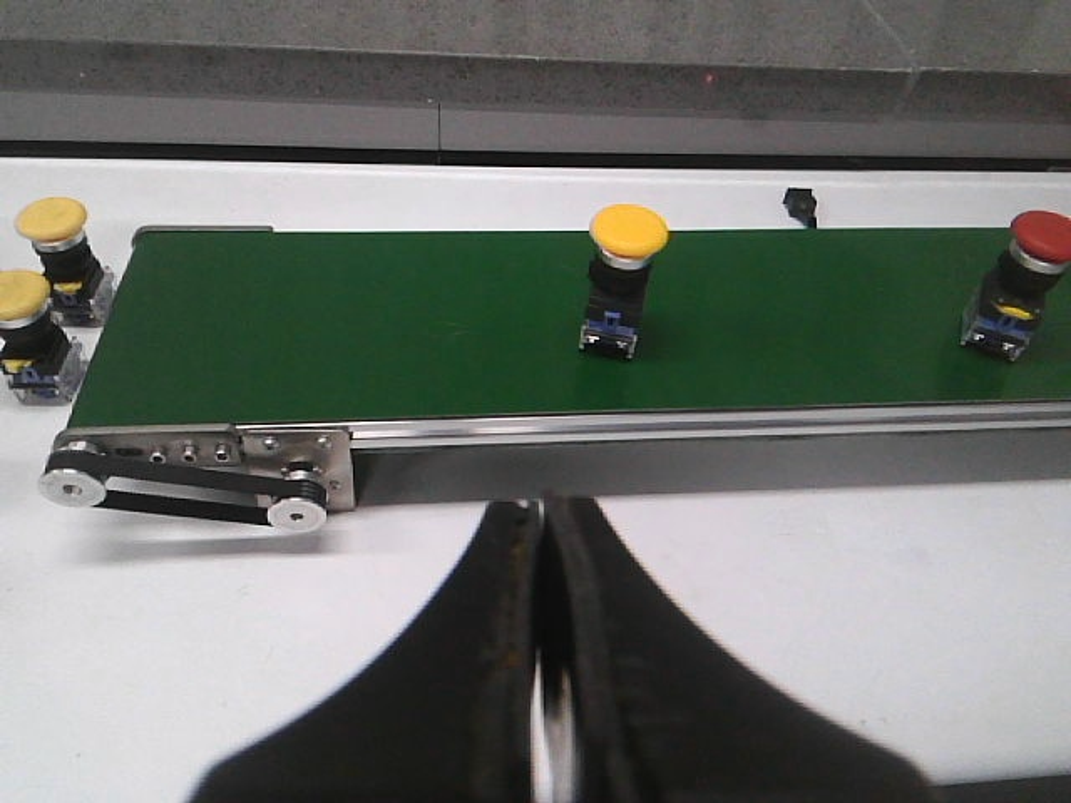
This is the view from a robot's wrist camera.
the yellow button at pixel (x=626, y=230) measured width (inches): 1.5
depth reading for the yellow button at pixel (x=626, y=230) (inches): 15.5
the red button at pixel (x=1043, y=233) z-depth (inches): 16.3
range the red button at pixel (x=1043, y=233) to the yellow button at pixel (x=626, y=230) (inches): 8.3
